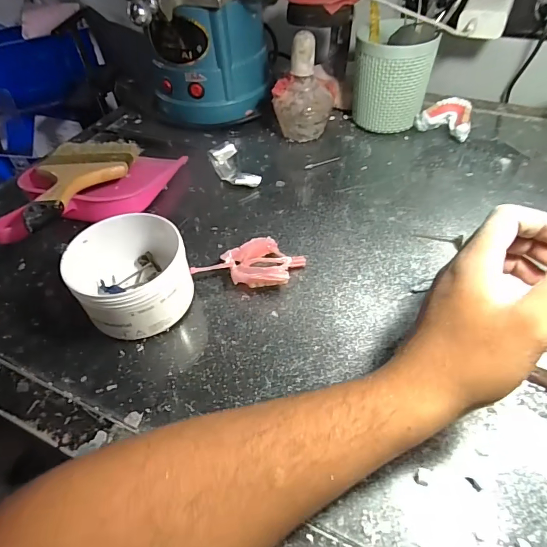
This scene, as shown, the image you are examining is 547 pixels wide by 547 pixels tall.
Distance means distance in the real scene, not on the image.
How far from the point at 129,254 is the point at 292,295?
0.157 metres

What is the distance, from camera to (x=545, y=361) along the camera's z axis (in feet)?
0.990

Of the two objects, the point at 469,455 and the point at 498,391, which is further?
the point at 469,455

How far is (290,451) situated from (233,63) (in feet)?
1.595

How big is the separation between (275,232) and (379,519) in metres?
0.263

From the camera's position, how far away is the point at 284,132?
0.530 metres

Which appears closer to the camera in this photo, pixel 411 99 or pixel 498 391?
pixel 498 391

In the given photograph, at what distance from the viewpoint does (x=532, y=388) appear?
28.5cm

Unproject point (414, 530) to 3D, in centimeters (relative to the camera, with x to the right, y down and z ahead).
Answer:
(8.2, 14.9, 23.2)

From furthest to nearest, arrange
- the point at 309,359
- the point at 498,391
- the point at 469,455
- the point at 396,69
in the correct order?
1. the point at 396,69
2. the point at 309,359
3. the point at 469,455
4. the point at 498,391

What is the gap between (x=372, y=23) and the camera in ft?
1.654

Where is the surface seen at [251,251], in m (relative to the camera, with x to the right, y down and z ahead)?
(-0.020, -0.021, 0.378)

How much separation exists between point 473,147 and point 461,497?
0.417 metres

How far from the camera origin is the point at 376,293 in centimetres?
35.1

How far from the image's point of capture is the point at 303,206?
1.434 ft

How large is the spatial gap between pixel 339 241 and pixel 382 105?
0.216m

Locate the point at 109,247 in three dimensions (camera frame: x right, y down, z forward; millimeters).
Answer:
(-146, -23, 356)

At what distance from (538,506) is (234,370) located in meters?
0.209

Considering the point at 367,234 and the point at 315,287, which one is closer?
the point at 315,287

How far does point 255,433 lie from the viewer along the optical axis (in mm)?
210

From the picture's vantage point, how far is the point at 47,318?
0.352m

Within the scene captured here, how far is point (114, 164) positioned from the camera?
44.4 cm

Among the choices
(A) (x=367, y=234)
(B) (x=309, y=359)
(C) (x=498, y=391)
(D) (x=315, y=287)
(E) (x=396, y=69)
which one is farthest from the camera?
(E) (x=396, y=69)
